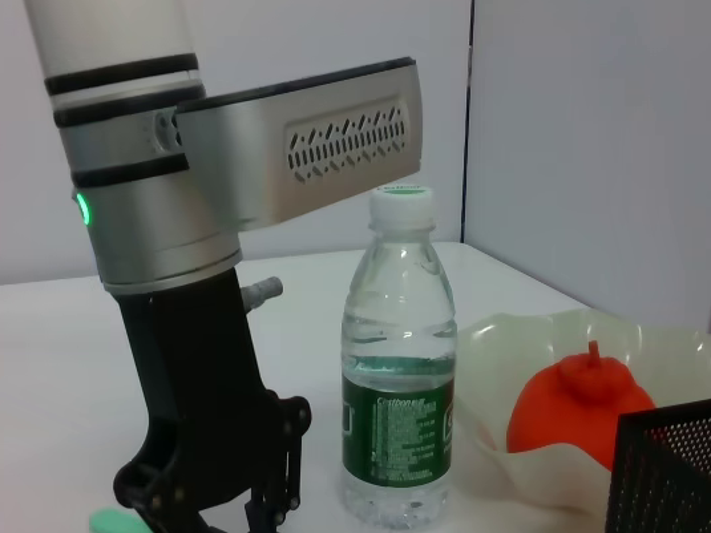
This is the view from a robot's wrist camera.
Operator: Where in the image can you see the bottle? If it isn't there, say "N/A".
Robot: (398,364)
